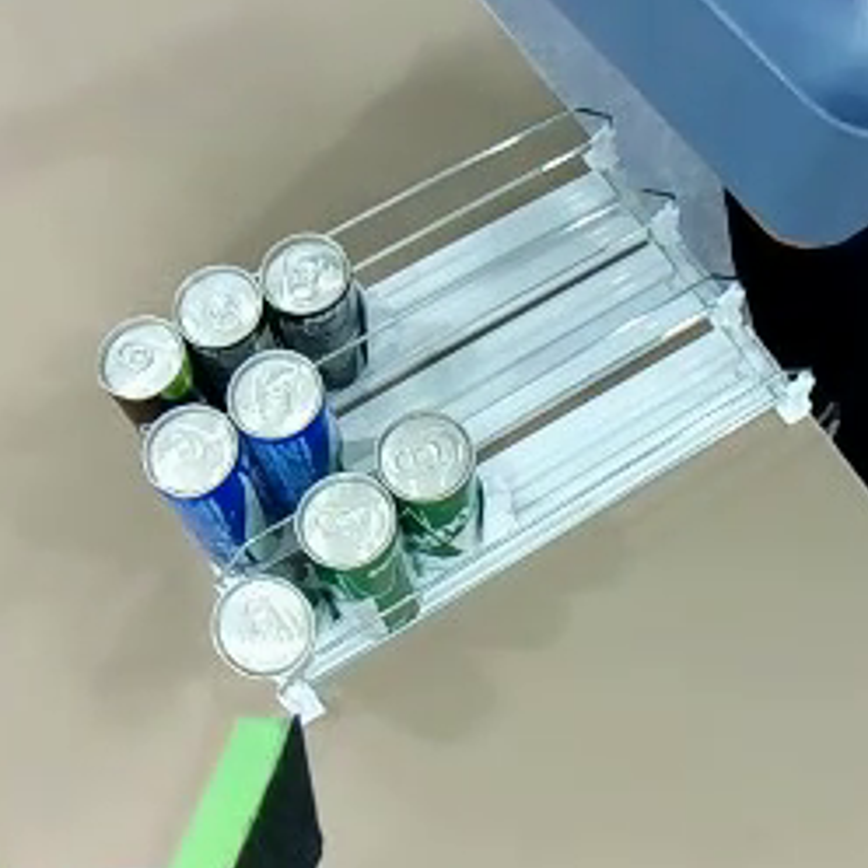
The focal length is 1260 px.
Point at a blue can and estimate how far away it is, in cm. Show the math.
Pixel: (274, 400)
Edges: (247, 445), (330, 416)
Size in pixels = √((330 − 247)² + (445 − 416)²) = 88 px
Real size ≈ 4.7 cm
Depth = focal length × real size ÷ size in pixels = 1260 × 4.7 ÷ 88 = 67.3 cm
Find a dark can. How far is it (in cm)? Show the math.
Pixel: (316, 302)
Edges: (273, 327), (363, 297)
Size in pixels = √((363 − 273)² + (327 − 297)²) = 95 px
Real size ≈ 5.4 cm
Depth = focal length × real size ÷ size in pixels = 1260 × 5.4 ÷ 95 = 71.6 cm
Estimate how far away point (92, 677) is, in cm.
71.7
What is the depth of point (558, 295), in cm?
83.5
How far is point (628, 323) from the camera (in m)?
0.830
